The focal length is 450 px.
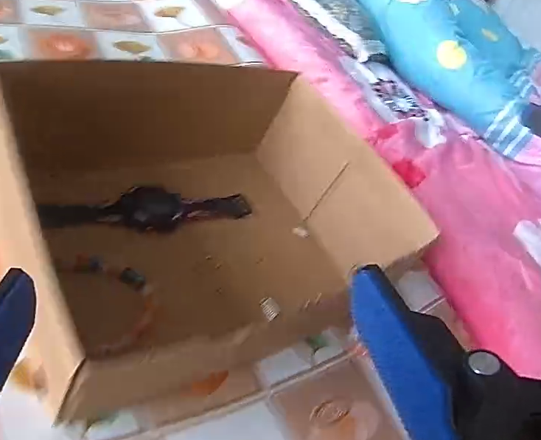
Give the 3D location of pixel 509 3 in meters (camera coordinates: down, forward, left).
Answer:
(-1.293, 2.393, -1.601)

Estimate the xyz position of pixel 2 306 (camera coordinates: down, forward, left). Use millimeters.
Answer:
(21, 88, 59)

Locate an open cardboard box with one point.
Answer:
(37,202)

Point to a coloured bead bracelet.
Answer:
(132, 280)

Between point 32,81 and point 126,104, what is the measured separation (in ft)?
0.28

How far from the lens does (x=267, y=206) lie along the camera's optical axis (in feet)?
1.46

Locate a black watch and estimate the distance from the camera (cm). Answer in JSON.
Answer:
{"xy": [152, 207], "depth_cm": 35.3}

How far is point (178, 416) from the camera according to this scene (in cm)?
27.2

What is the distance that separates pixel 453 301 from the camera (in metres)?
0.50

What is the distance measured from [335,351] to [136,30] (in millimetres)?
484

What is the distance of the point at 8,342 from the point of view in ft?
0.29

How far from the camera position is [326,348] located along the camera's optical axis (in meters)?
0.37

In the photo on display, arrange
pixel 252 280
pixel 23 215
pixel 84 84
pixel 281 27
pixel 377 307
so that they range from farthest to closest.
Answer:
pixel 281 27, pixel 252 280, pixel 84 84, pixel 23 215, pixel 377 307

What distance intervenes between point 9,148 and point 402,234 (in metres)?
0.30

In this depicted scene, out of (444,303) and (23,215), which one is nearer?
(23,215)

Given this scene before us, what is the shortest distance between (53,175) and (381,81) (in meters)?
0.60

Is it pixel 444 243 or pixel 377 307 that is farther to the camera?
pixel 444 243

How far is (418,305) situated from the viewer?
444mm

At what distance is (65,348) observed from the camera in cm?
17.5

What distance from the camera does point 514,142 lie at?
29.33 inches
